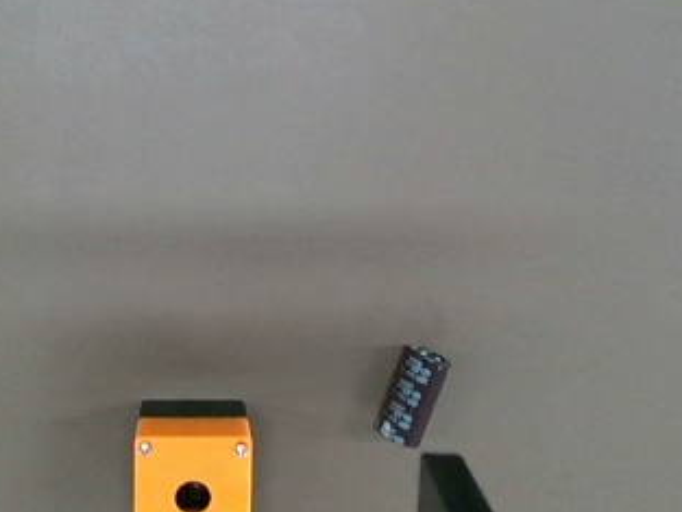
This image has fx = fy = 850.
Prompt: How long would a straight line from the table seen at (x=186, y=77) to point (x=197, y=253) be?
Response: about 11.7cm

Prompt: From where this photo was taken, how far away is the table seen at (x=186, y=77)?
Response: about 53.4cm

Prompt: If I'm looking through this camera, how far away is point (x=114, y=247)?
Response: about 54.7cm

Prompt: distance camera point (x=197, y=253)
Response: about 55.8cm

